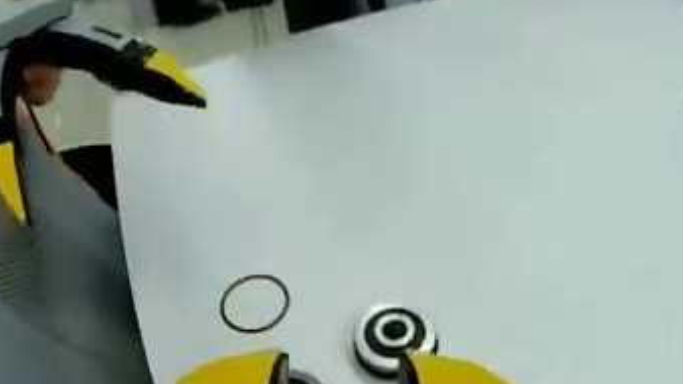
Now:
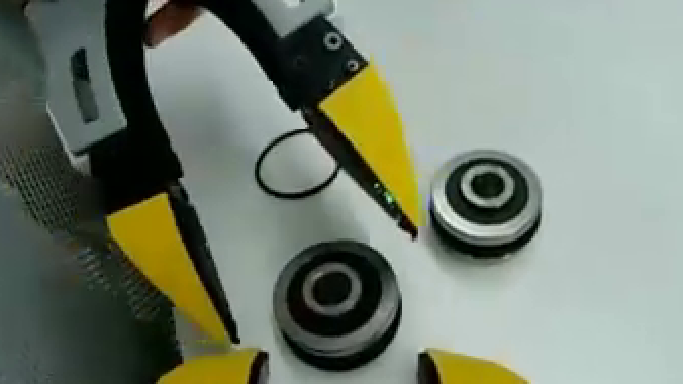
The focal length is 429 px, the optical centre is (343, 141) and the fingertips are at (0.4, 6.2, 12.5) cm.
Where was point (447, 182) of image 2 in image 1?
[366, 326]
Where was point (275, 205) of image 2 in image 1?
[238, 338]
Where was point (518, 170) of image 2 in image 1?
[420, 317]
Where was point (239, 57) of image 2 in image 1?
[203, 201]
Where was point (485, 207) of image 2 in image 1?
[393, 346]
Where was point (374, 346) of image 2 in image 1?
out of view
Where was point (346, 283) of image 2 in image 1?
out of view
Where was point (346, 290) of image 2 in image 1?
out of view
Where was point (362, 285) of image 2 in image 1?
out of view
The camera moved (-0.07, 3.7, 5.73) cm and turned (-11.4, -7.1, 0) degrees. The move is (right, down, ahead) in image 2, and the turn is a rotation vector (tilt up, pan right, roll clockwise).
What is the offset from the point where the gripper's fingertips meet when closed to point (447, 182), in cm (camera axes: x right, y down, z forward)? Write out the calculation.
Match in image 1: (366, 326)
Lens distortion: too large to triangulate
Depth ≈ 15.7 cm
Right of the camera = (x - centre x) * depth / focal length = (447 - 343) * 15.7 / 429 = 3.8 cm
Down from the camera = (y - centre y) * depth / focal length = (182 - 141) * 15.7 / 429 = 1.5 cm
Offset = (right, down, depth) - fingertips = (3.8, 1.5, 15.7) - (0.4, 6.2, 12.5) = (3.4, -4.7, 3.2) cm
Between the fingers? no
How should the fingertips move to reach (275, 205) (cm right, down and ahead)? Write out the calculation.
Match in image 1: (238, 338)
Lens distortion: too large to triangulate
Depth ≈ 18.8 cm
Right of the camera = (x - centre x) * depth / focal length = (275 - 343) * 18.8 / 429 = -3.0 cm
Down from the camera = (y - centre y) * depth / focal length = (205 - 141) * 18.8 / 429 = 2.8 cm
Offset = (right, down, depth) - fingertips = (-3.0, 2.8, 18.8) - (0.4, 6.2, 12.5) = (-3.4, -3.4, 6.3) cm
Between the fingers? no
